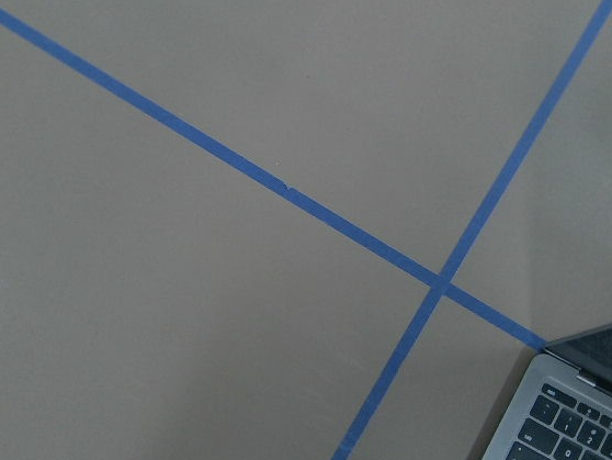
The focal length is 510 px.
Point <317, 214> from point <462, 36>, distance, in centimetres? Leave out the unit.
17.3
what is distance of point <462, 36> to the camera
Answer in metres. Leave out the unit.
0.385
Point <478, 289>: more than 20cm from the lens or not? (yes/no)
Yes.
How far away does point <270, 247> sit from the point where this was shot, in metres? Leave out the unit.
0.376
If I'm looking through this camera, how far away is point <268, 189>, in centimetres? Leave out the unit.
37.8
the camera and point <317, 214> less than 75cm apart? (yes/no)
Yes.
